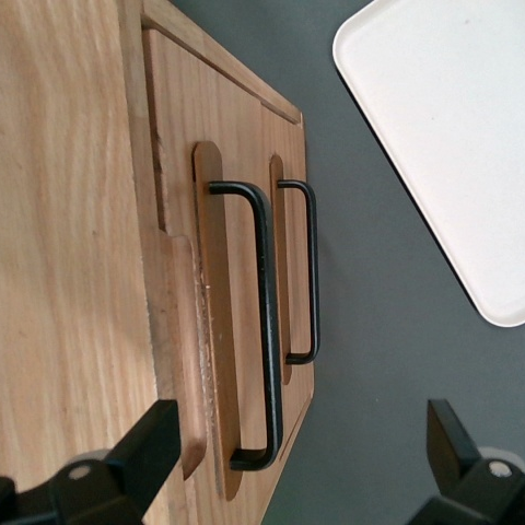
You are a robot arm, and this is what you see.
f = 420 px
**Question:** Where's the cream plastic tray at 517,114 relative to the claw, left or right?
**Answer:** For the cream plastic tray at 517,114, it's right.

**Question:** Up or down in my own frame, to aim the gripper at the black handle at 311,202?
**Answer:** To aim directly at the black handle at 311,202, the end effector must shift, in its own frame, up.

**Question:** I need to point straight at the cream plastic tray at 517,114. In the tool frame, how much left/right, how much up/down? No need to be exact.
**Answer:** The gripper should go 21 cm to the right and 17 cm up.

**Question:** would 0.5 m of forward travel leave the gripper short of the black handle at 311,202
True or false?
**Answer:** False.

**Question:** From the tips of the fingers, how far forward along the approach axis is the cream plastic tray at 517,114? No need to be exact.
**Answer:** Estimated 31 cm.

